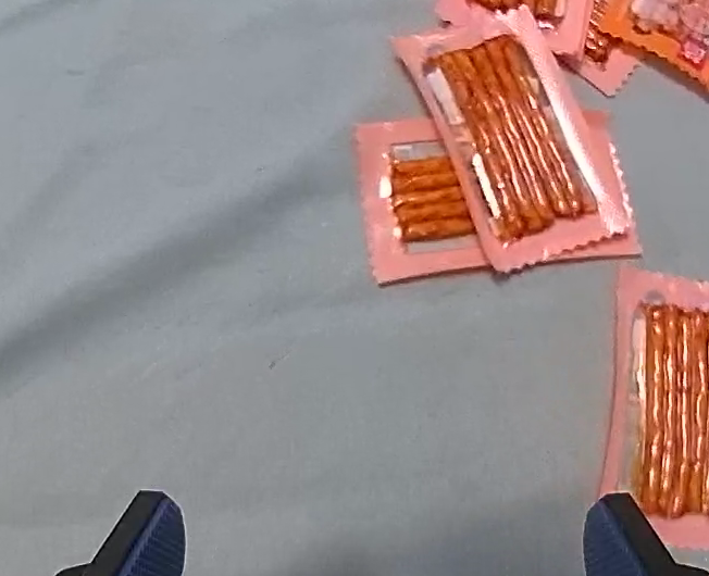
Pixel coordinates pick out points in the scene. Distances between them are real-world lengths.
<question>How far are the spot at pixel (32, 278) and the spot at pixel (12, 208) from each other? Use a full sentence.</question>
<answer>A straight line from the spot at pixel (32, 278) to the spot at pixel (12, 208) would be 3.3 cm long.</answer>
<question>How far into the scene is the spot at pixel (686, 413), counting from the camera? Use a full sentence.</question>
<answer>The estimated depth of the spot at pixel (686, 413) from the camera is 21.8 cm.</answer>
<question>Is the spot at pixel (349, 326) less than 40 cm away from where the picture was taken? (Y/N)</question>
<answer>Y</answer>
